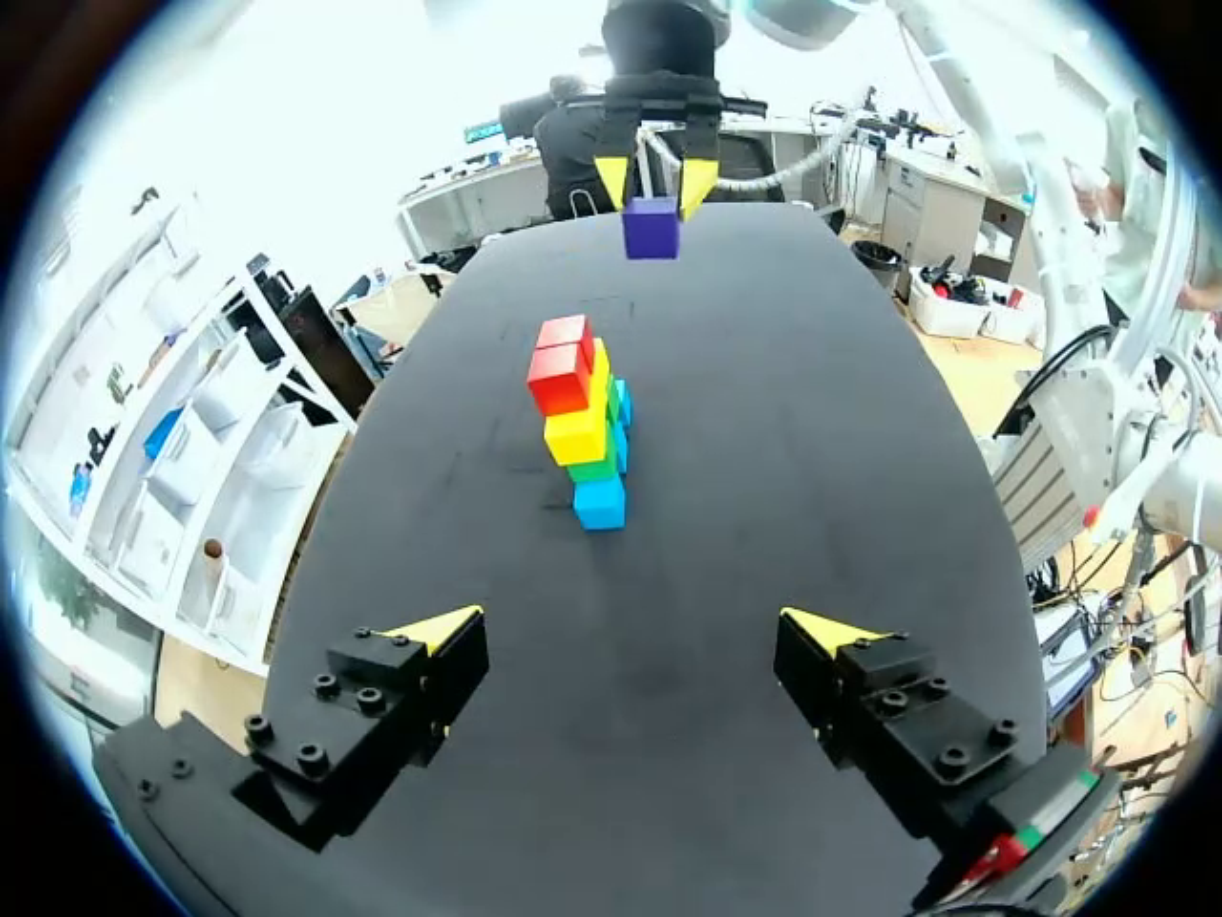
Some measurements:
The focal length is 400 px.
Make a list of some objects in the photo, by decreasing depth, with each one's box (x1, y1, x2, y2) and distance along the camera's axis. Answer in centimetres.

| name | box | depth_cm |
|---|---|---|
| black trash can | [852, 241, 903, 292] | 152.4 |
| white storage bin | [909, 267, 989, 338] | 136.6 |
| black office chair | [647, 132, 785, 203] | 95.5 |
| blue cube | [573, 476, 626, 531] | 26.9 |
| green cube | [567, 424, 619, 483] | 26.4 |
| red cube | [537, 315, 594, 371] | 24.3 |
| yellow cube | [544, 338, 611, 466] | 23.2 |
| red cube | [527, 344, 590, 416] | 21.8 |

